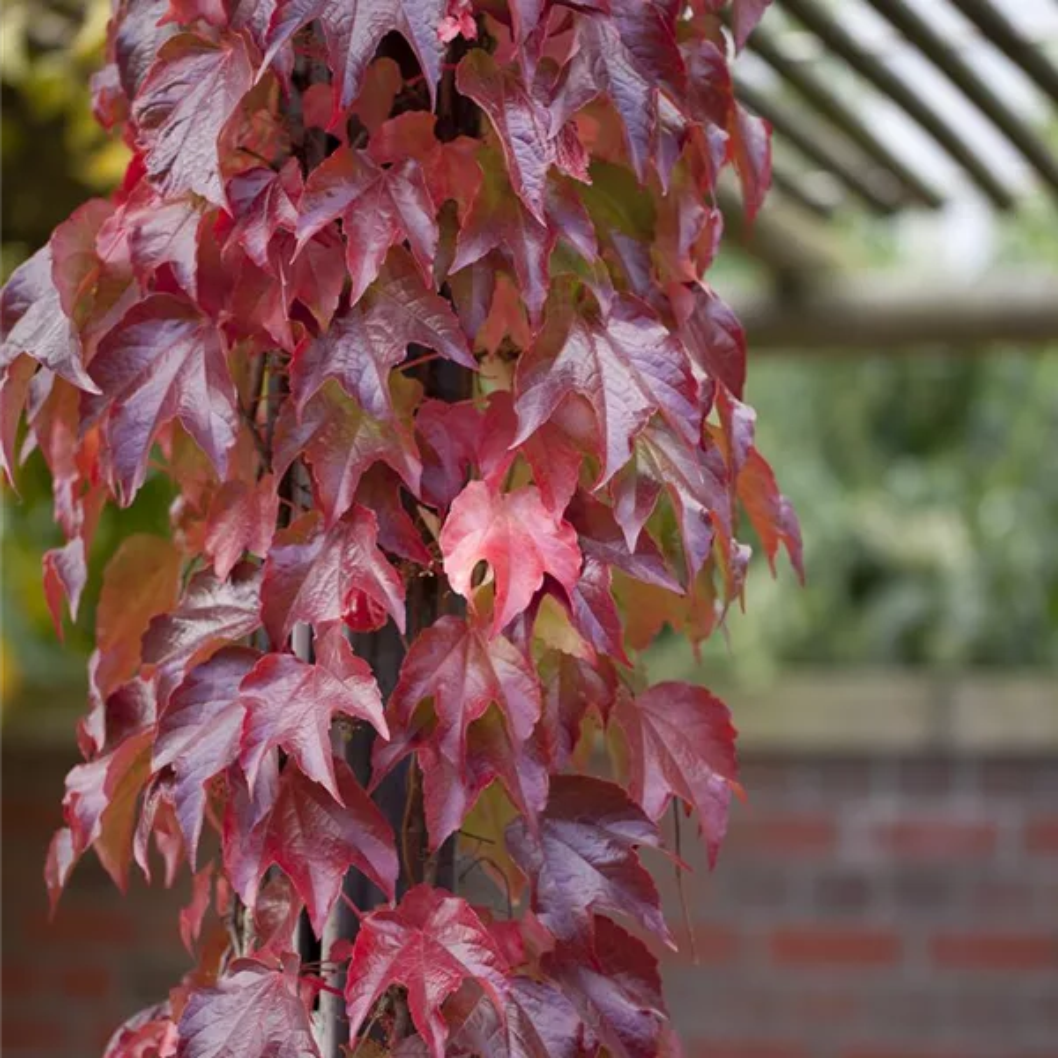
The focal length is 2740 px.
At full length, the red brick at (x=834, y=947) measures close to 0.21 meters.
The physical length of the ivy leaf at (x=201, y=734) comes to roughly 0.16 meters.
